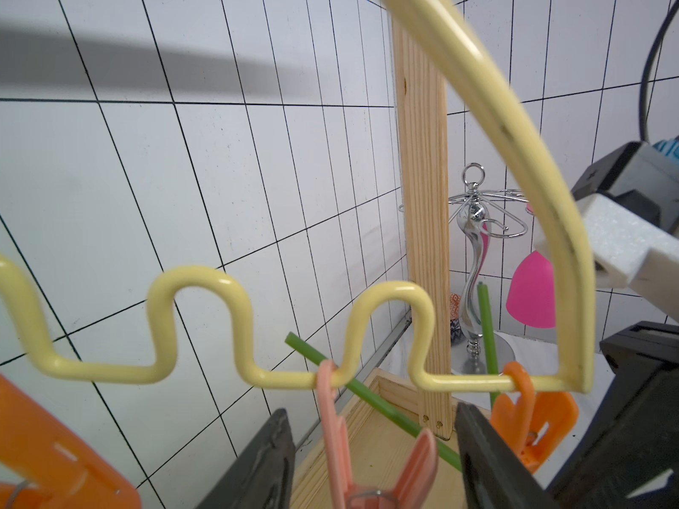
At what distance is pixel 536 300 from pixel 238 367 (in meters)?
0.440

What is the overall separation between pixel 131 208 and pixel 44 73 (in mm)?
97

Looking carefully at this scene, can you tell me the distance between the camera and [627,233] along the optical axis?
0.084 metres

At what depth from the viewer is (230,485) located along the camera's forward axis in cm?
6.4

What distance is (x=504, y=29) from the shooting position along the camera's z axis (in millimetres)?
463

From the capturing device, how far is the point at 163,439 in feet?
1.003

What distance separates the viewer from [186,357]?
31.7 centimetres

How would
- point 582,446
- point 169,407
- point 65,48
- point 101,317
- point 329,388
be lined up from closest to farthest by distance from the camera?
point 329,388 → point 582,446 → point 65,48 → point 101,317 → point 169,407

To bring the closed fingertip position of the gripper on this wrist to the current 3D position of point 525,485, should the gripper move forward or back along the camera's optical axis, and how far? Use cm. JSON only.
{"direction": "back", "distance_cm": 3.6}

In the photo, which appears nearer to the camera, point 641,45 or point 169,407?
point 169,407

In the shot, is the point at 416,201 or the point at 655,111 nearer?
the point at 416,201

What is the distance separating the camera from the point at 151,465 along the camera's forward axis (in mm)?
300

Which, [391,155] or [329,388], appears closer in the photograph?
[329,388]

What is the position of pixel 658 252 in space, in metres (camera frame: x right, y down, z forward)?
(0.101, -0.001, 0.081)

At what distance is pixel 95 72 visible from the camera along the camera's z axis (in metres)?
0.243

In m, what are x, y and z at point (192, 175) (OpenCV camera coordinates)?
(-0.146, -0.074, 0.304)

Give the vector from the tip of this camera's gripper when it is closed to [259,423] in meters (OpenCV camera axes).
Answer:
(-0.114, 0.162, 0.301)

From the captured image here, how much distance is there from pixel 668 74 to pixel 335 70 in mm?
484

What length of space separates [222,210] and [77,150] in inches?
4.70

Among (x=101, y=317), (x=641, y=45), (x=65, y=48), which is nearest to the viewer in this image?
(x=65, y=48)

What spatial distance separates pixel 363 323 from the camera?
2.93 inches

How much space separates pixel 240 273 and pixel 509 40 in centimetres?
55.7

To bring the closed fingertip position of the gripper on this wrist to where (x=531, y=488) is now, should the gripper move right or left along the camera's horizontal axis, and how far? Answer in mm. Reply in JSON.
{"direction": "right", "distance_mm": 31}

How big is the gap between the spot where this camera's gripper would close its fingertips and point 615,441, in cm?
9.9

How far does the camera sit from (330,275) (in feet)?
1.591

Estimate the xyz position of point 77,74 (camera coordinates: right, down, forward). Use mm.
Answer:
(-194, -126, 235)

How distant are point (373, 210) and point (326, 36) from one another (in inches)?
10.84
